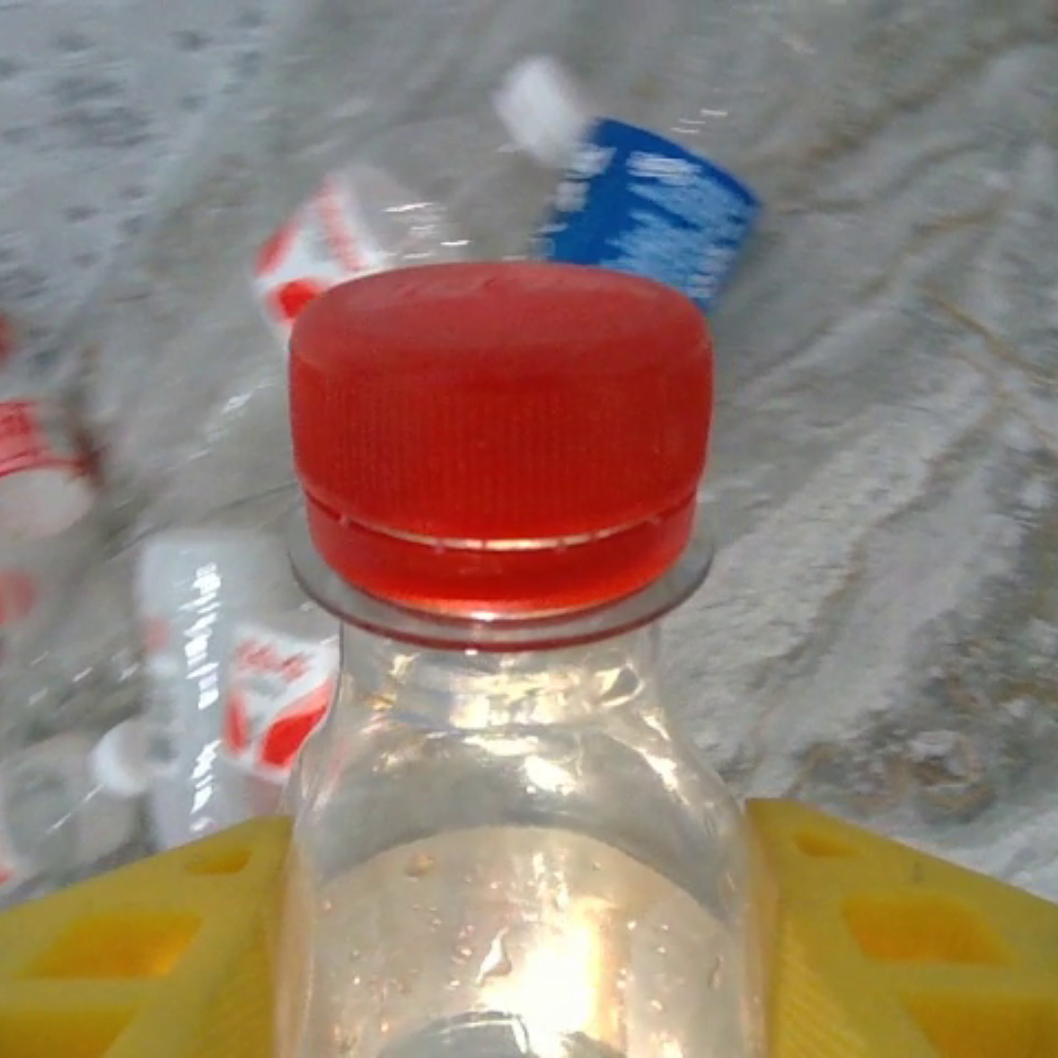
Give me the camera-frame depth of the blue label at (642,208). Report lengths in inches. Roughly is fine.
About 9 in from the camera.
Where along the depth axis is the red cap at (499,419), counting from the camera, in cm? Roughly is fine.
That's 6 cm.
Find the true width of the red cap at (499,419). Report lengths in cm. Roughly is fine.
roughly 3 cm
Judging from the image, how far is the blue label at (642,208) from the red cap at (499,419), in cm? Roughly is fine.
Just about 18 cm.
